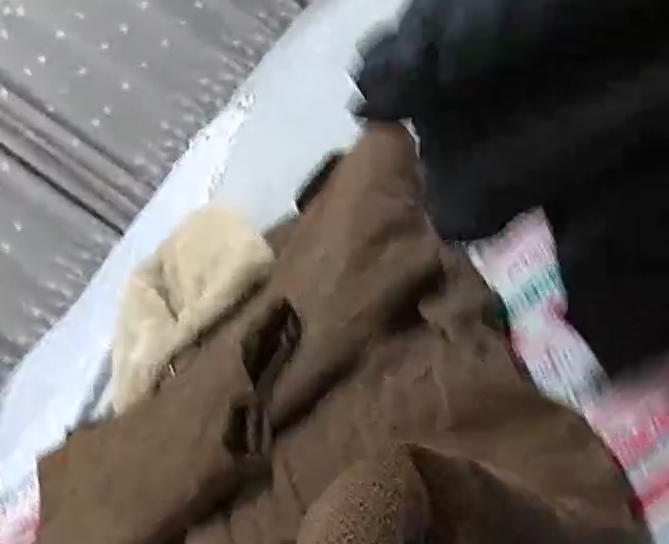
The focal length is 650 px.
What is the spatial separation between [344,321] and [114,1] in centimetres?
262.4

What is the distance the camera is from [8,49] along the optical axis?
7.480 feet

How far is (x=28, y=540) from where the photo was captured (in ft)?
2.122

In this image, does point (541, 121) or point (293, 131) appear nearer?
point (541, 121)

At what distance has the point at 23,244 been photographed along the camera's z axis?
2341 millimetres

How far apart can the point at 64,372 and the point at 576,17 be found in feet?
3.604

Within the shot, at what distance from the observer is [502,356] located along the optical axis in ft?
0.942

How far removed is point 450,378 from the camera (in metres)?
0.286

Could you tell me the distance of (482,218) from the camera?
23.4 cm

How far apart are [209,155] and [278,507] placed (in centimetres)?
106.6

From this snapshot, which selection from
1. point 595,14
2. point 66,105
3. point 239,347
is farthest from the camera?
point 66,105

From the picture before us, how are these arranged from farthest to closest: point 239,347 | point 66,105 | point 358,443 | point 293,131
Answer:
point 66,105 → point 293,131 → point 239,347 → point 358,443

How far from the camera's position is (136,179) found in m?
2.560

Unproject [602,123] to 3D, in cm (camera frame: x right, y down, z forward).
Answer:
(8.7, -5.1, 19.3)

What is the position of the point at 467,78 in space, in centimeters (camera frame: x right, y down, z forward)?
(4.4, -6.6, 20.5)

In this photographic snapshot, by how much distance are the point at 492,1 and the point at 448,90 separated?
1.38 inches

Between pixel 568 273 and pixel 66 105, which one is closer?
pixel 568 273

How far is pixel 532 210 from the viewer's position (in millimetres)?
225

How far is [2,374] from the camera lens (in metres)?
2.285

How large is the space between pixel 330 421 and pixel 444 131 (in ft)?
0.615

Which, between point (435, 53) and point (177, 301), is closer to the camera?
point (435, 53)

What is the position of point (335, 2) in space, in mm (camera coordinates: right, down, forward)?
(1, -671, 1479)

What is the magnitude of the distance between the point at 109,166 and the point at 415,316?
2.400 metres
